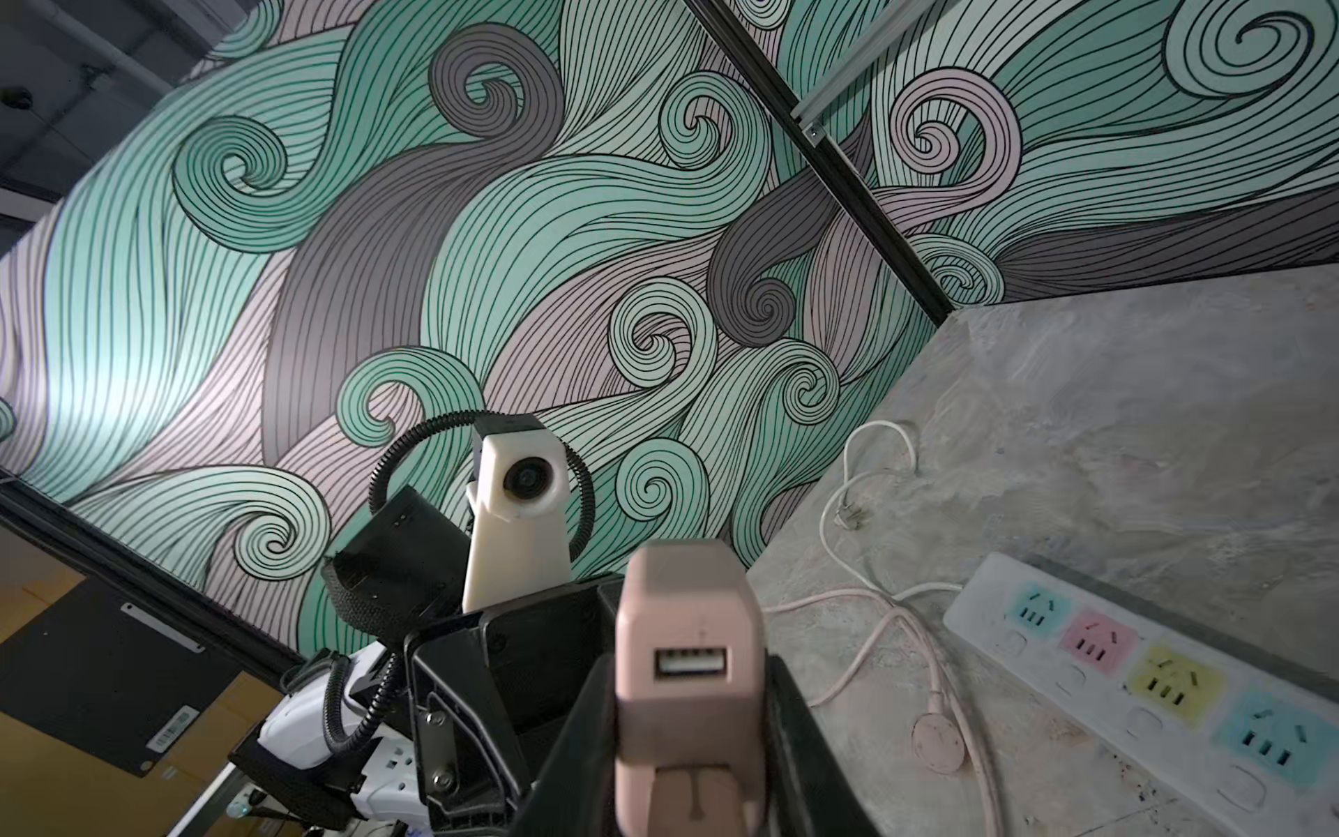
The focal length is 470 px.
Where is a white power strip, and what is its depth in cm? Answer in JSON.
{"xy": [1220, 727], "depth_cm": 25.3}
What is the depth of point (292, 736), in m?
0.38
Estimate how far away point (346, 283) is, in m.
0.61
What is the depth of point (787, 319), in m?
0.78
